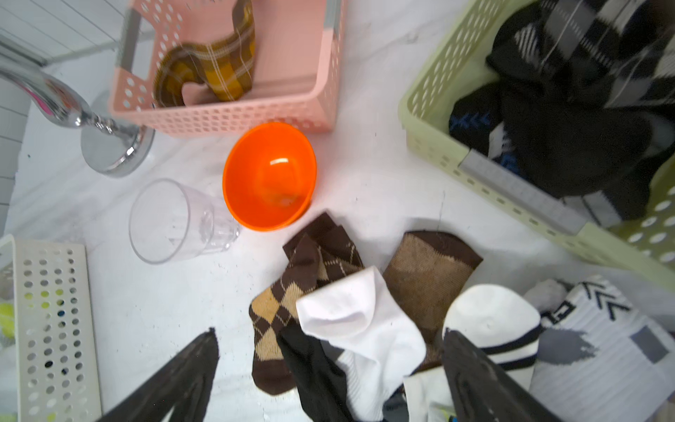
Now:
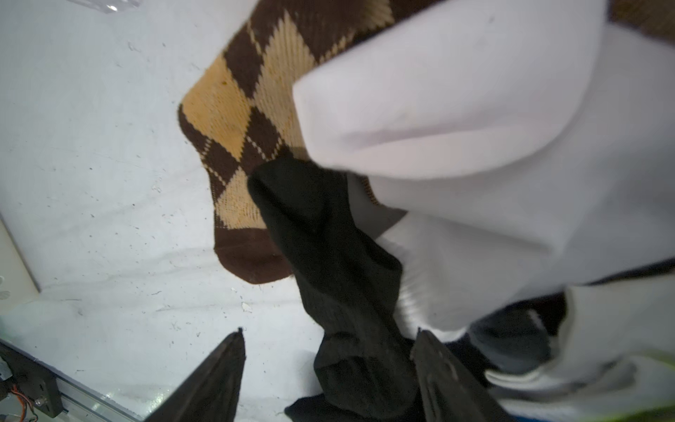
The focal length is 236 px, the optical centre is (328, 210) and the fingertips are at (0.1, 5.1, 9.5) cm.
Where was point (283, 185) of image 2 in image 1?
[291, 337]
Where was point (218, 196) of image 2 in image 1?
[258, 342]
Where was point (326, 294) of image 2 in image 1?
[311, 392]
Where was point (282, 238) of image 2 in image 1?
[290, 363]
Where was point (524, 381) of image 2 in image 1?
out of view
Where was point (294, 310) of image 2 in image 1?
[296, 414]
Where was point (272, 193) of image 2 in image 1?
[286, 341]
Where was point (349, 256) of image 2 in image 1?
[322, 372]
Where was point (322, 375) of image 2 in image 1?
out of view
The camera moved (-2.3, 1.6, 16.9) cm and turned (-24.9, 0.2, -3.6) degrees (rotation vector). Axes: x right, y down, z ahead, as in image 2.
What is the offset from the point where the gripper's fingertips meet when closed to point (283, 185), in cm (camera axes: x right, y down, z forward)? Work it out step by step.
In image 1: (291, 337)
Lens distortion: small, but non-square pixels can throw off triangulation
Estimated depth ≈ 10.3 cm
Right of the camera = (x - centre x) · depth / focal length = (283 - 328) · 10.3 / 236 = -2.0 cm
Down from the camera = (y - centre y) · depth / focal length = (185 - 210) · 10.3 / 236 = -1.1 cm
Offset = (right, down, depth) - fingertips = (-2.0, -1.1, 10.3) - (0.1, 5.1, 9.5) = (-2.1, -6.2, 0.8) cm
Between the fingers? no
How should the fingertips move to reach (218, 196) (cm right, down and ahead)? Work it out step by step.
In image 1: (258, 342)
Lens distortion: small
With the camera's turn undone = (258, 342) rotated by (24.9, -0.2, 3.6) degrees = (262, 224)
Shift in x = 262 - 218 = 44 px
Pixels from centre = 262 - 328 = -66 px
Depth = (focal length · move right - pixels from centre · move ahead) / shift = (236 · (-2.3) - (-66) · 16.9) / 44 = (-542.8 - (-1115.4)) / 44 = 572.6 / 44 = 13.0 cm
Right of the camera = (x - centre x) · depth / focal length = (218 - 328) · 13.0 / 236 = -6.1 cm
Down from the camera = (y - centre y) · depth / focal length = (196 - 210) · 13.0 / 236 = -0.8 cm
Offset = (right, down, depth) - fingertips = (-6.1, -0.8, 13.0) - (0.1, 5.1, 9.5) = (-6.2, -5.9, 3.5) cm
Between the fingers? no
